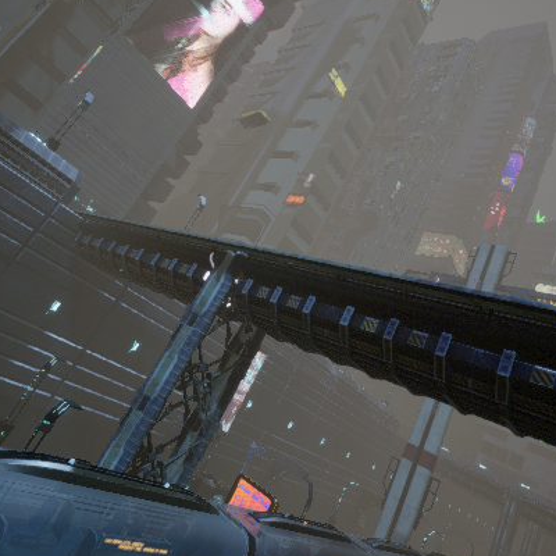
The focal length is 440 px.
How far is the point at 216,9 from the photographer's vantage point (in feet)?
190

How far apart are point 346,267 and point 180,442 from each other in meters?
9.38

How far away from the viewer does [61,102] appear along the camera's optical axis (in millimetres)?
32775

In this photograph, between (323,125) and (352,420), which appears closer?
(352,420)

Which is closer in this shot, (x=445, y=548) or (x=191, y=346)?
(x=191, y=346)

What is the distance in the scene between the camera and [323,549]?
61.9ft

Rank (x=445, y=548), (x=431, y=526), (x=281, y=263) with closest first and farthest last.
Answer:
(x=281, y=263), (x=431, y=526), (x=445, y=548)

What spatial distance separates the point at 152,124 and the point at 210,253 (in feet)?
86.4

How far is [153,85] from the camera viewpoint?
37288 mm

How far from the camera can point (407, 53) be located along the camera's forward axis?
73.2 meters

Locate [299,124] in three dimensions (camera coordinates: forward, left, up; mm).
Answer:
(65855, -3437, 23607)

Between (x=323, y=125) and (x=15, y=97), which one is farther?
(x=323, y=125)

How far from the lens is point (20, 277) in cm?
2346

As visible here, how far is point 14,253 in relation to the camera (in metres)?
22.8

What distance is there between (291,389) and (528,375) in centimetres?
3258

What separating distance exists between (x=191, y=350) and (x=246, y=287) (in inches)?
108

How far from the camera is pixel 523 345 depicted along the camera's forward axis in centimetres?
897

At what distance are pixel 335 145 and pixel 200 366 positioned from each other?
55.2m

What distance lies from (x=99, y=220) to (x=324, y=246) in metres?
57.7

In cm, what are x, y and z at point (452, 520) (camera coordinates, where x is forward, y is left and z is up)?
(7566, -2886, -3932)

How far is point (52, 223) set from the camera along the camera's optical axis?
77.8 ft

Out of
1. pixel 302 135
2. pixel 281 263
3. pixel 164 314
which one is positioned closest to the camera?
pixel 281 263

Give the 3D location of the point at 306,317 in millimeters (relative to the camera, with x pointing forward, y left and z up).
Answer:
(12623, -839, -1058)
